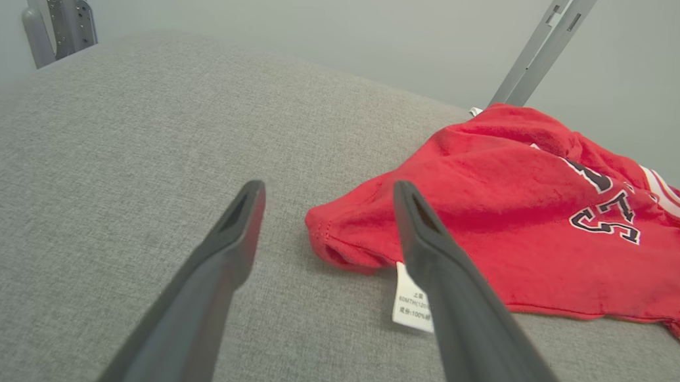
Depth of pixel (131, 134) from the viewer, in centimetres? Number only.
22.1

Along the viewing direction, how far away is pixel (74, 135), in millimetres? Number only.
207

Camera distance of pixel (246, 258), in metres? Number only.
0.084

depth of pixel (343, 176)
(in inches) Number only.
9.6

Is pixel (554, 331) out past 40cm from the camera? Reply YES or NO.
NO

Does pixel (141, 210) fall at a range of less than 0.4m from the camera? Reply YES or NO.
YES

